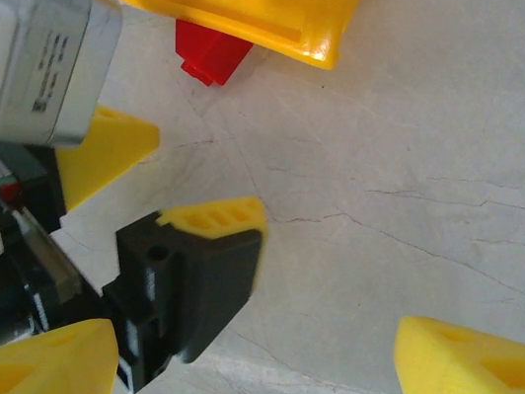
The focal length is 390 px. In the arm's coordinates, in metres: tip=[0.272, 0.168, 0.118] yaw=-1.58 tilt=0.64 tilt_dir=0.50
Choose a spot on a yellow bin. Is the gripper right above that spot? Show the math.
Yellow bin: at (288, 3)
Where the gripper would land: (325, 279)
Error right in the picture ≈ -0.004 m
Error up in the picture ≈ 0.119 m
Picture right, in the arm's axes = (cos(yaw), sin(yaw)) = (cos(-1.58), sin(-1.58)) = (-0.009, -1.000)
Picture up, in the arm's axes = (-sin(yaw), cos(yaw)) = (1.000, -0.009)
Move = error right × picture right + error up × picture up = -0.004 × (-0.009, -1.000) + 0.119 × (1.000, -0.009) = (0.119, 0.003) m
New position = tip + move = (0.272, 0.168) + (0.119, 0.003) = (0.391, 0.171) m
Length of the move = √(0.119² + 0.003²) = 0.119 m
Lined up (within 0.02 m)? 0.119 ≥ 0.02, so no
